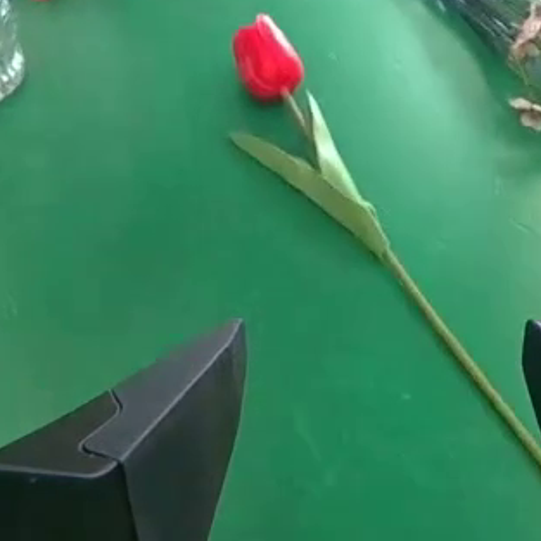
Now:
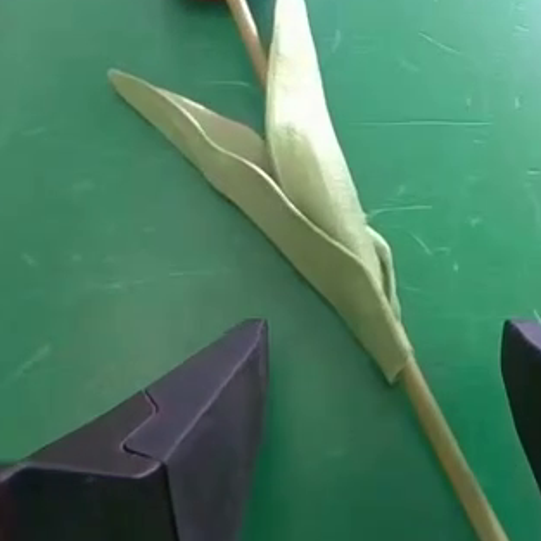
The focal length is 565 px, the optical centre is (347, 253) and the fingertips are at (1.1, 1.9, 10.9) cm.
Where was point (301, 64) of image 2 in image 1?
[325, 131]
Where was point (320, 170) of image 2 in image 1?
[342, 175]
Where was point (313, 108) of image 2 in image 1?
[333, 152]
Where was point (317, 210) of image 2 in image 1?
[343, 189]
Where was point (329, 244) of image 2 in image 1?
[351, 203]
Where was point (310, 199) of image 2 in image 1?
[340, 185]
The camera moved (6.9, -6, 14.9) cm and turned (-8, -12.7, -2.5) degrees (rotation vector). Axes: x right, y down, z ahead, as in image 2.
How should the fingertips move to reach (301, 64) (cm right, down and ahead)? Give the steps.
In image 1: (325, 131)
Lens distortion: small
Corrected for the turn = (325, 131) rotated by (8, 12.7, 2.5) degrees = (461, 44)
Parallax in x = 461 - 301 = 160 px
Pixels from centre = 461 - 347 = 114 px
Depth = (focal length × move right - pixels from centre × move ahead) / parallax = (565 × 6.9 - 114 × 14.9) / 160 = (3898.5 - 1698.6) / 160 = 2199.9 / 160 = 13.7 cm
Right of the camera = (x - centre x) × depth / focal length = (301 - 347) × 13.7 / 565 = -1.1 cm
Down from the camera = (y - centre y) × depth / focal length = (64 - 253) × 13.7 / 565 = -4.6 cm
Offset = (right, down, depth) - fingertips = (-1.1, -4.6, 13.7) - (1.1, 1.9, 10.9) = (-2.2, -6.5, 2.8) cm
Between the fingers? no
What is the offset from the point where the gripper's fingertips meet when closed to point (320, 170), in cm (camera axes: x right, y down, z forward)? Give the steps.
In image 1: (342, 175)
Lens distortion: small
Corrected for the turn = (342, 175) rotated by (8, 12.7, 2.5) degrees = (476, 92)
Parallax in x = 476 - 320 = 156 px
Pixels from centre = 476 - 347 = 129 px
Depth = (focal length × move right - pixels from centre × move ahead) / parallax = (565 × 6.9 - 129 × 14.9) / 156 = (3898.5 - 1922.1) / 156 = 1976.4 / 156 = 12.7 cm
Right of the camera = (x - centre x) × depth / focal length = (320 - 347) × 12.7 / 565 = -0.6 cm
Down from the camera = (y - centre y) × depth / focal length = (170 - 253) × 12.7 / 565 = -1.9 cm
Offset = (right, down, depth) - fingertips = (-0.6, -1.9, 12.7) - (1.1, 1.9, 10.9) = (-1.7, -3.8, 1.8) cm
Between the fingers? no
